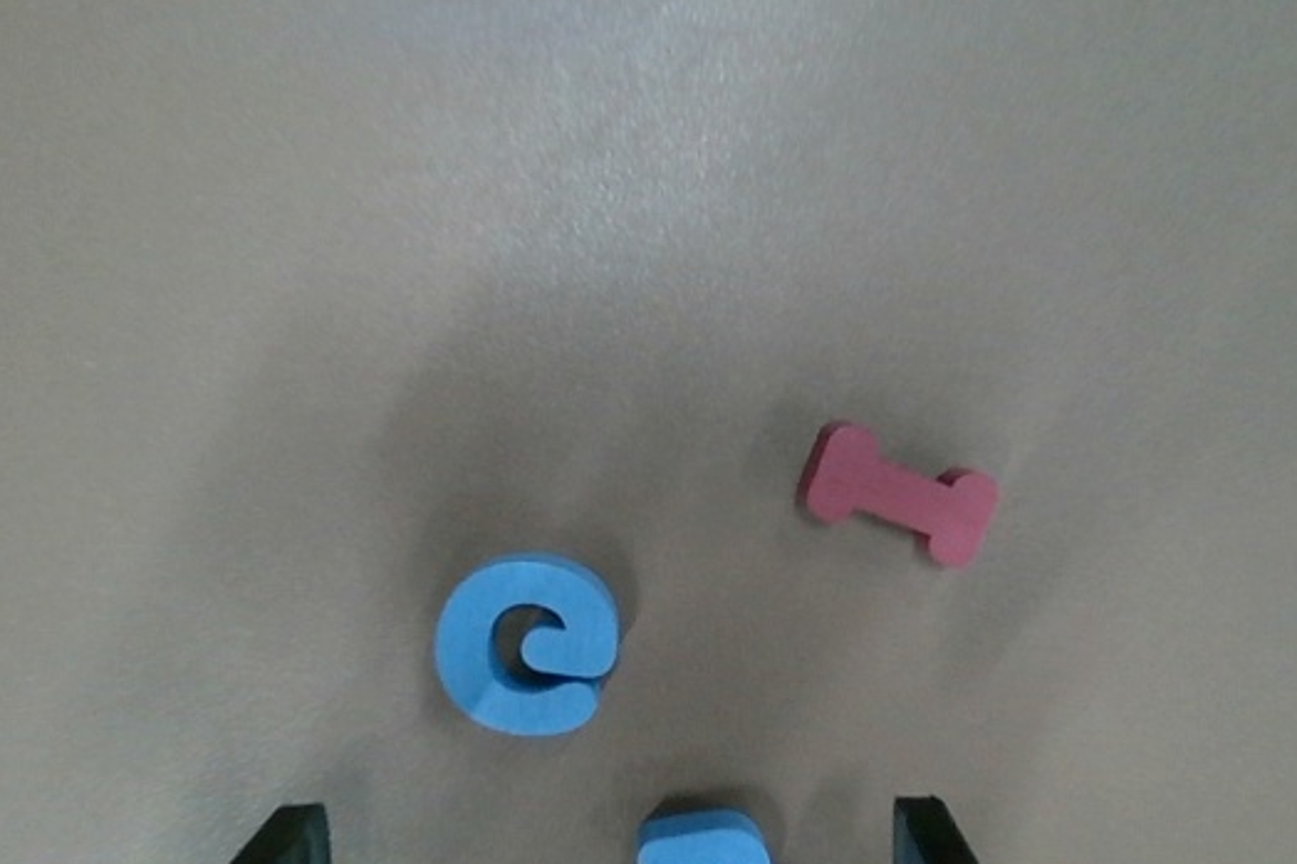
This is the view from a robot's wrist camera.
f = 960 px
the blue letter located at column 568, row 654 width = 3.1 centimeters
